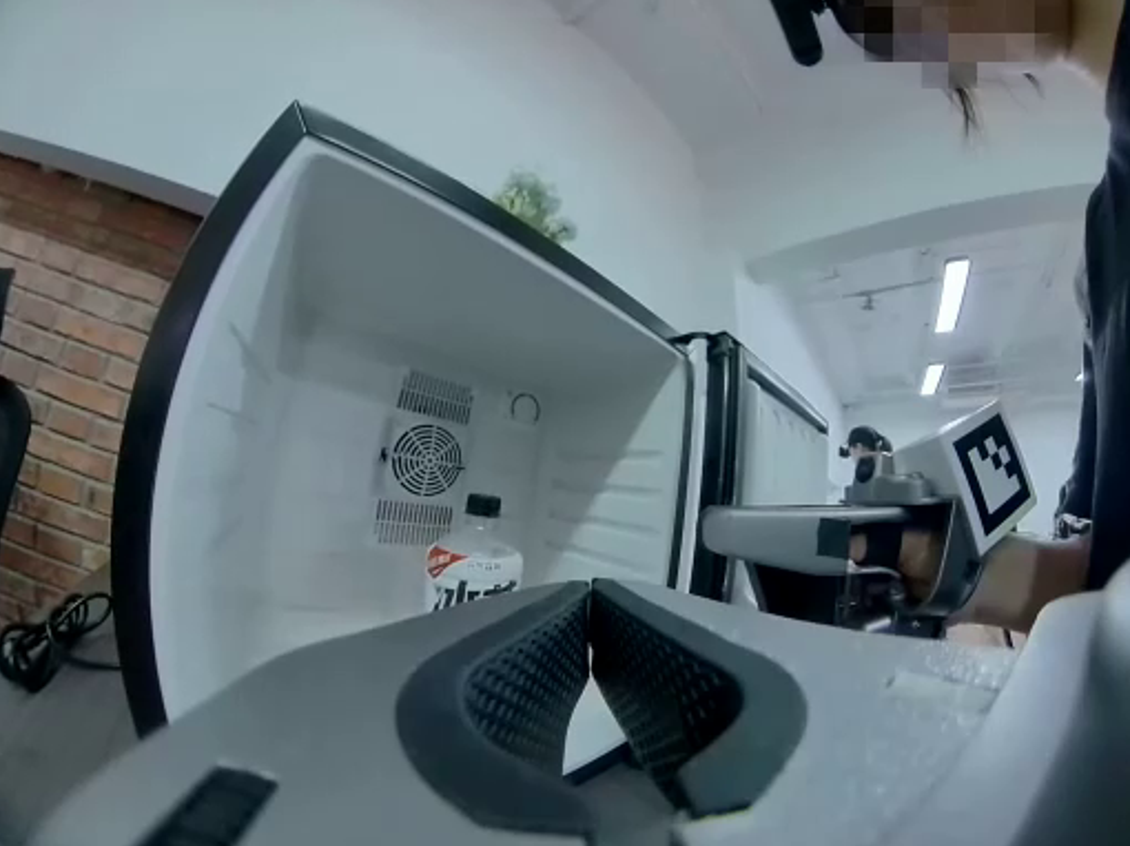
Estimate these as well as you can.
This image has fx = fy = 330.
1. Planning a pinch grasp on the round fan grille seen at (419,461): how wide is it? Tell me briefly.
Side to side, the width of the round fan grille seen at (419,461) is about 8.4cm.
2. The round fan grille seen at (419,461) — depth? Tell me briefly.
In camera coordinates, the round fan grille seen at (419,461) has a depth of 35.1cm.
